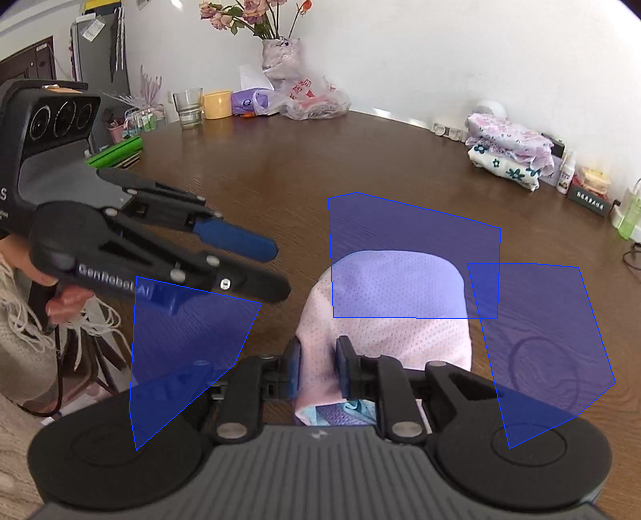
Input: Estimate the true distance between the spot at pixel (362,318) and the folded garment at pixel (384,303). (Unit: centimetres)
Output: 1.5 cm
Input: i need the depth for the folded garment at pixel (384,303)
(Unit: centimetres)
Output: 16.0 cm
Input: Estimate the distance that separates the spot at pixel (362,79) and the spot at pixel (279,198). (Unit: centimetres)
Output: 64.1 cm
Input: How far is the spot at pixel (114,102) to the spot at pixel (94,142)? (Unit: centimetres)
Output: 44.7 cm
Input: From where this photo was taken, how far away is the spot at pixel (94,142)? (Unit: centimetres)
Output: 210.8 cm
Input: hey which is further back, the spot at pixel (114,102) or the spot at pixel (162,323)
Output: the spot at pixel (114,102)
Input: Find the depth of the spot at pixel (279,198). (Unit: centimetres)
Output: 37.2 cm
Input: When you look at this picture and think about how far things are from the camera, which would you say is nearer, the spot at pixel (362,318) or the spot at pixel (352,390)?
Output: the spot at pixel (352,390)
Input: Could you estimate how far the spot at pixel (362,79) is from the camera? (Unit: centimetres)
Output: 75.8 cm
